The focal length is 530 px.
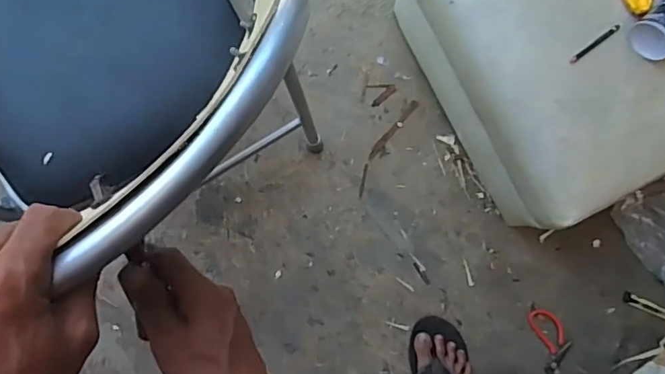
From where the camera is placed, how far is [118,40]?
25.43 inches

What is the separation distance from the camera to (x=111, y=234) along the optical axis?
0.28m

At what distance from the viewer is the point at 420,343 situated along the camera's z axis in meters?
1.03

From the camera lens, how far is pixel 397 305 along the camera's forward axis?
3.440 feet

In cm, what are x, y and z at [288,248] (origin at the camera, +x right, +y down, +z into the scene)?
(-8.9, 12.4, 106.2)

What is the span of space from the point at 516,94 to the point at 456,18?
150mm

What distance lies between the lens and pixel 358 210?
1065 millimetres

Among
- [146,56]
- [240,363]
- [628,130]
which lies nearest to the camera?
[240,363]

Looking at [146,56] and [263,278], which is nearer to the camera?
[146,56]

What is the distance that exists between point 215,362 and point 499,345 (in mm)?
829

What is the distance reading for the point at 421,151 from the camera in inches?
42.22

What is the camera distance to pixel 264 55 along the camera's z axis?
0.978ft

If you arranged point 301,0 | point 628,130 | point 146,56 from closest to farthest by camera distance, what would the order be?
point 301,0
point 146,56
point 628,130

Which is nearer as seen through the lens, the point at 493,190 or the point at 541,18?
the point at 541,18

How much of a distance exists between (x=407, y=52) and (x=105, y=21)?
0.61m

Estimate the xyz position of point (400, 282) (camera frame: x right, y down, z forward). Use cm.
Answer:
(13.4, 18.9, 105.3)

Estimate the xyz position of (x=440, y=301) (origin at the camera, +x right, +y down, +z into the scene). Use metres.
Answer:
(0.214, 0.228, 1.063)

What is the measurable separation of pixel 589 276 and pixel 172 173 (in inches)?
39.40

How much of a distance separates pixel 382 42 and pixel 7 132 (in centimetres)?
70.8

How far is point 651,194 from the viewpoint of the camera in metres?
1.06

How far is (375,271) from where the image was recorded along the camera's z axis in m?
1.05

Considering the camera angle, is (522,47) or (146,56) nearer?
(146,56)

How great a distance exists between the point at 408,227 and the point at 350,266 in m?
0.14
